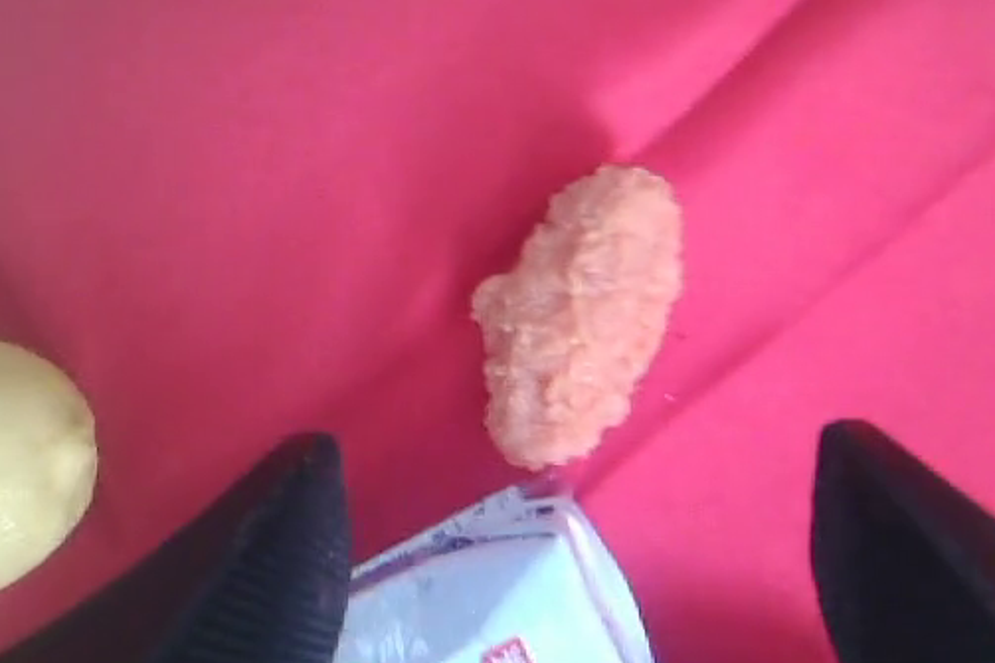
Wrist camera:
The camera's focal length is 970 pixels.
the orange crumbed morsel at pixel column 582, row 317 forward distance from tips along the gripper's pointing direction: 92 mm
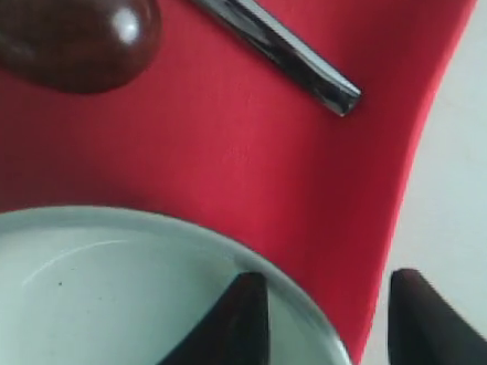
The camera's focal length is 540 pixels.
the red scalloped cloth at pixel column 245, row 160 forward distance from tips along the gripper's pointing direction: 53 mm
